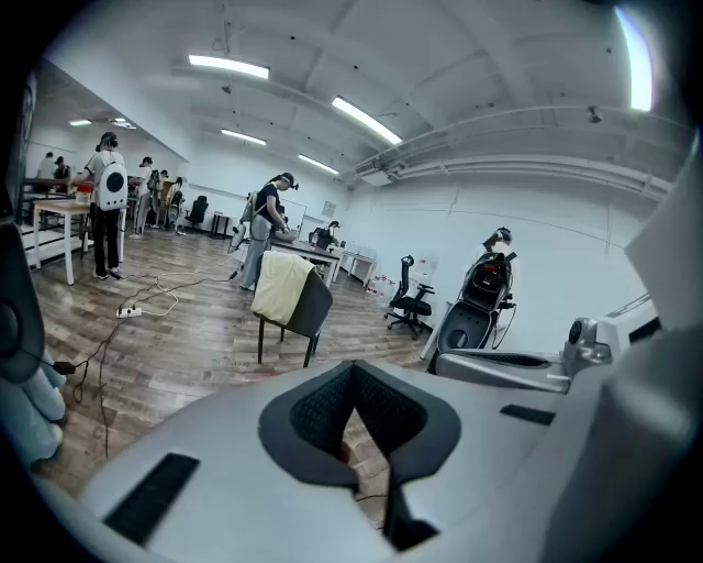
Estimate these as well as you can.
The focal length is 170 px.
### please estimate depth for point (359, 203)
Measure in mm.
5207mm

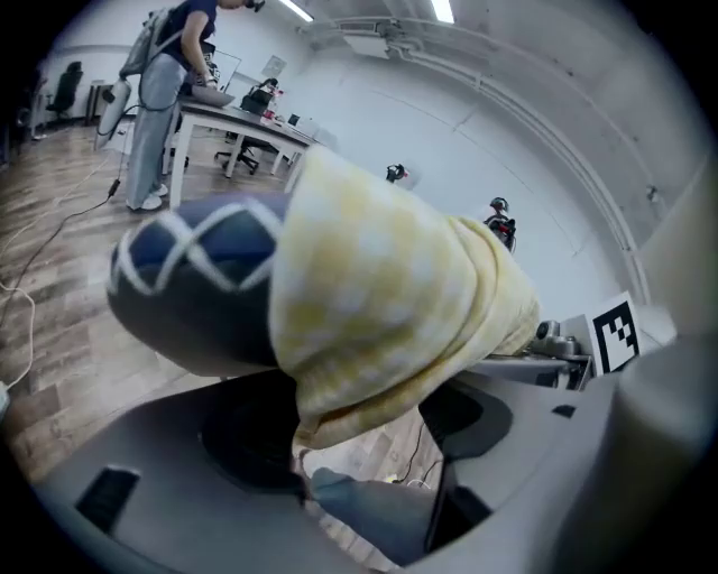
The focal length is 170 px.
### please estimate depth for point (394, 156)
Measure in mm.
2134mm

